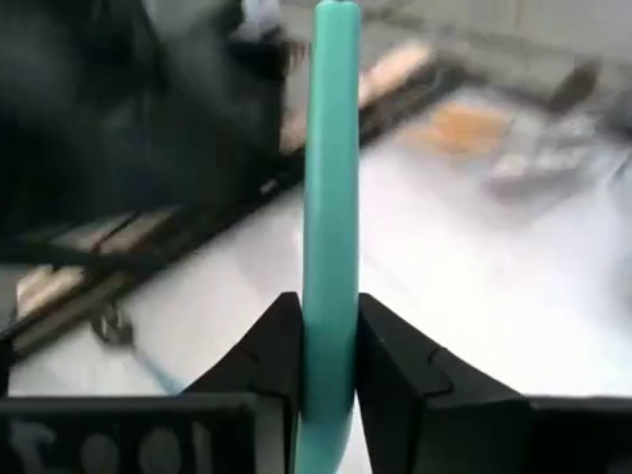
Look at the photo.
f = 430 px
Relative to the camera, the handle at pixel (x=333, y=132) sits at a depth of 3.5 inches.
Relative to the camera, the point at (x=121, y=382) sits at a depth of 17.2 inches.
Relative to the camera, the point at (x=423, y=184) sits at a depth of 19.7 inches.
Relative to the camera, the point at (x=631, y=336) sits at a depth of 12.9 inches.
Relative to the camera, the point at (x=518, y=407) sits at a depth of 1.6 inches.
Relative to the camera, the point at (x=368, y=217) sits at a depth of 19.4 inches.
